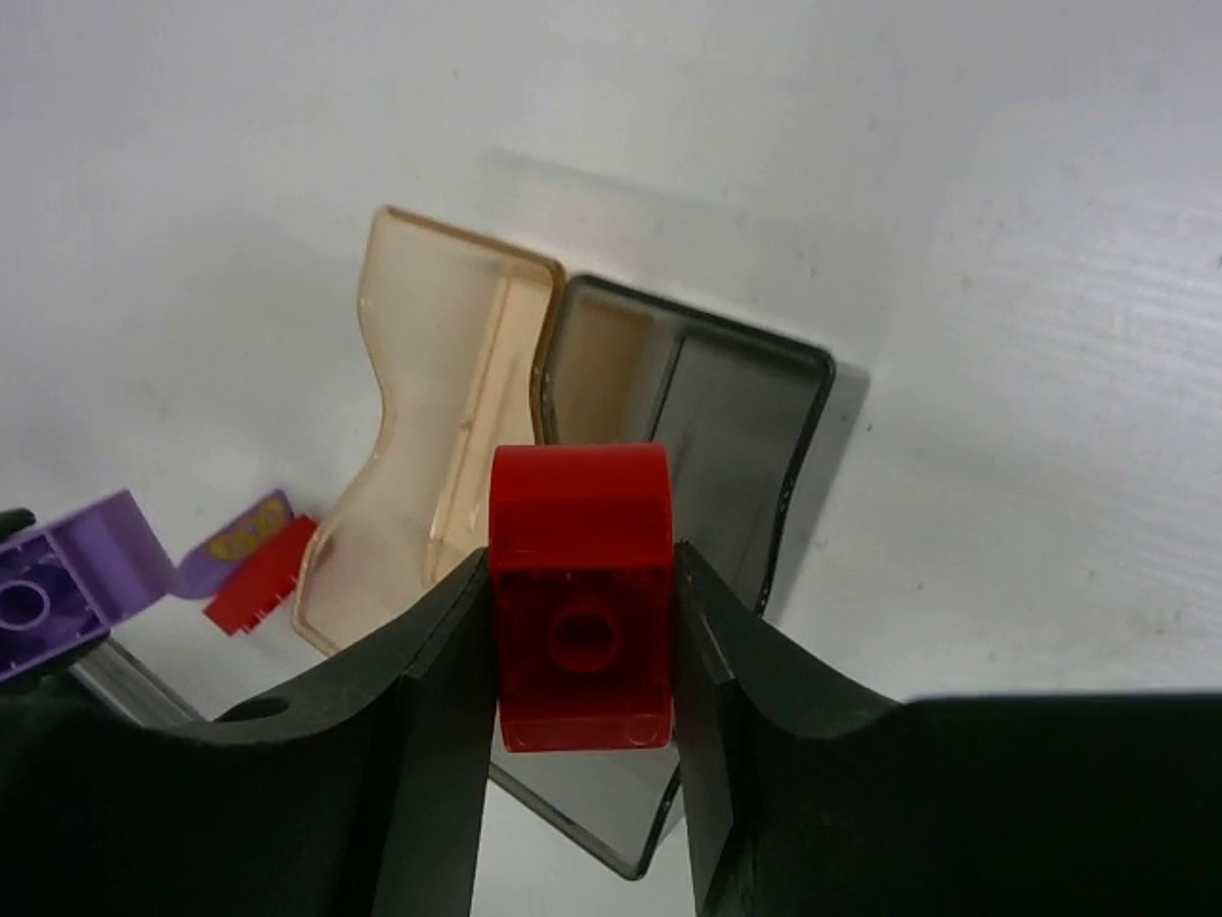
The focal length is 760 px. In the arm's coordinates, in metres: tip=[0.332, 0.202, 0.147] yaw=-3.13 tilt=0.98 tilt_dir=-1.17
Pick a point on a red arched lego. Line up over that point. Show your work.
Red arched lego: at (579, 514)
Spot straight below the gripper: (588, 561)
Gap right in the picture ~ 0.009 m
Gap up in the picture ~ 0.011 m
Picture right, in the arm's axes = (cos(yaw), sin(yaw)) = (cos(-3.13), sin(-3.13)) = (-1.000, -0.012)
Picture up, in the arm's axes = (-sin(yaw), cos(yaw)) = (0.012, -1.000)
Move = gap right * picture right + gap up * picture up = 0.009 * (-1.000, -0.012) + 0.011 * (0.012, -1.000) = (-0.009, -0.011) m
New position = tip + move = (0.332, 0.202) + (-0.009, -0.011) = (0.323, 0.191) m
Length of the move = sqrt((-0.009)**2 + (-0.011)**2) = 0.014 m
Lined up before moving (within 0.02 m)? 0.014 < 0.02, so yes
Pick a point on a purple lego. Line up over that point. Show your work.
Purple lego: at (79, 574)
Spot straight below the gripper: (588, 561)
Gap right in the picture ~ -0.143 m
Gap up in the picture ~ -0.007 m
Picture right, in the arm's axes = (cos(yaw), sin(yaw)) = (cos(-3.13), sin(-3.13)) = (-1.000, -0.012)
Picture up, in the arm's axes = (-sin(yaw), cos(yaw)) = (0.012, -1.000)
Move = gap right * picture right + gap up * picture up = -0.143 * (-1.000, -0.012) + (-0.007) * (0.012, -1.000) = (0.143, 0.009) m
New position = tip + move = (0.332, 0.202) + (0.143, 0.009) = (0.475, 0.211) m
Length of the move = sqrt(0.143**2 + 0.009**2) = 0.143 m
Lined up before moving (within 0.02 m)? 0.143 >= 0.02, so no
